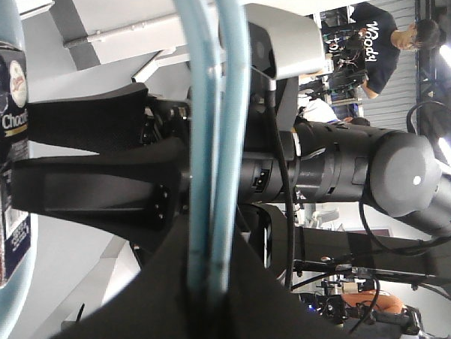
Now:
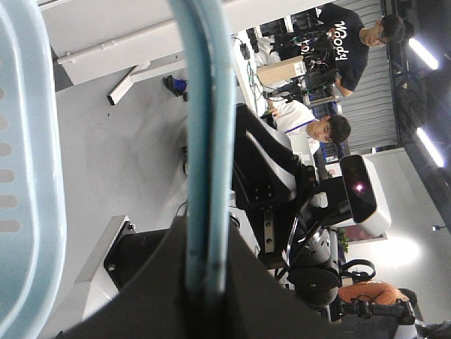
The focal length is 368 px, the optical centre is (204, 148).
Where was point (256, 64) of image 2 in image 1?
hidden
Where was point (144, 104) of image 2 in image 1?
[166, 90]
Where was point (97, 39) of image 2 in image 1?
[128, 20]
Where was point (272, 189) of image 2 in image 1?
moved
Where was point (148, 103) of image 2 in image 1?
[171, 89]
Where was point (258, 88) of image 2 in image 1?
hidden
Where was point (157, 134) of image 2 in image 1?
hidden
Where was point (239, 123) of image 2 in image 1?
moved
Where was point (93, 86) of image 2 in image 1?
[119, 67]
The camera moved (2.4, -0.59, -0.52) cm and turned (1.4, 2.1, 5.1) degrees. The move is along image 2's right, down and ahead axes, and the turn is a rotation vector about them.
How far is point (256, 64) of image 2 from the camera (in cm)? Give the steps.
In image 1: hidden, so can't triangulate
Estimated depth ≈ 208.4 cm
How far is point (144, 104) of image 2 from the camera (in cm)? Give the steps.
In image 1: (166, 90)
Lens distortion: small
With the camera's turn undone = (166, 90) rotated by (-1.4, -2.1, -5.1) degrees = (148, 103)
Disparity in x = 148 − 144 = 4 px, too small to triangulate
Estimated depth ≈ 219.5 cm
